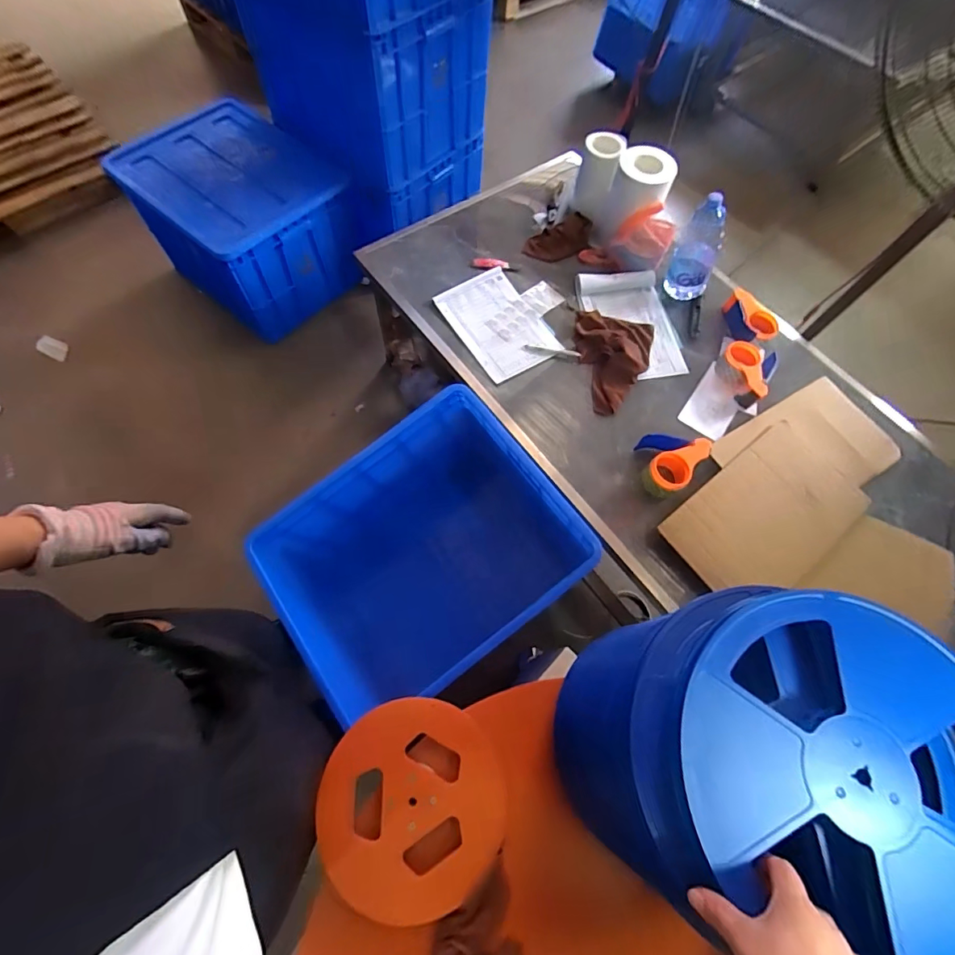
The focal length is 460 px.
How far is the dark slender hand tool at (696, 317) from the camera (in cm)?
118.5
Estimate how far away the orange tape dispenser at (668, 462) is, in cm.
99.0
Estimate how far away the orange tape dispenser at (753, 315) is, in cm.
113.4
